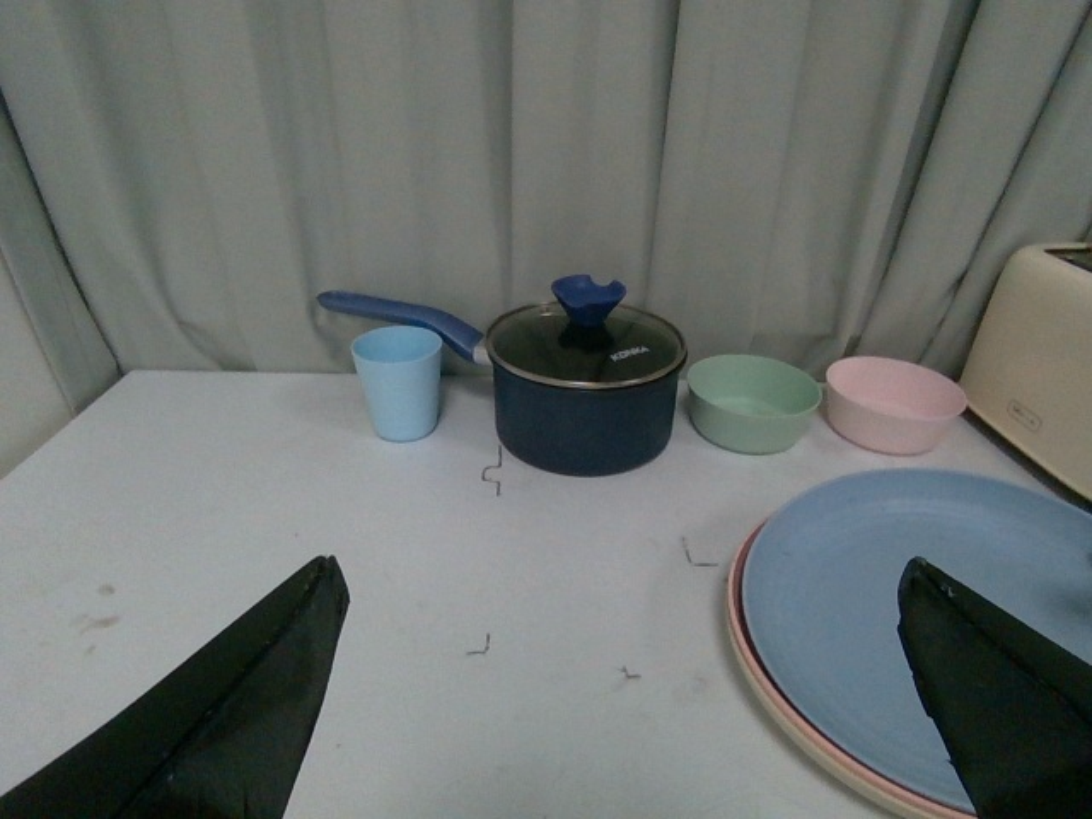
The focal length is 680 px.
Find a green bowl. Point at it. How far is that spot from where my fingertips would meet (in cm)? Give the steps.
Where the fingertips would meet: pixel (605, 562), depth: about 10.2 cm
Green bowl: pixel (768, 422), depth: about 56.9 cm
Forward = object depth - fingertip depth = 56.9 - 10.2 = 46.7 cm
Right of the fingertips: about 17.8 cm
Down from the fingertips: about -1.9 cm
Distance = sqrt(forward^2 + right^2 + down^2) = sqrt(46.7^2 + 17.8^2 + (-1.9)^2) = 50.0 cm
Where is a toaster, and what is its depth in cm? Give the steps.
Location: (1026, 379)
Edge pixels: (1026, 248), (1026, 454)
Size in pixels = 454 - 248 = 206 px
Real size: about 18.1 cm
Depth = focal length * real size / size in pixels = 680 * 18.1 / 206 = 59.7 cm
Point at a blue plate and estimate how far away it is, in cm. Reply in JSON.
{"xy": [828, 558], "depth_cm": 45.6}
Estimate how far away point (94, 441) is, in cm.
59.2
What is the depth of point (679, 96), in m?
0.527
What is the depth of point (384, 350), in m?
0.603
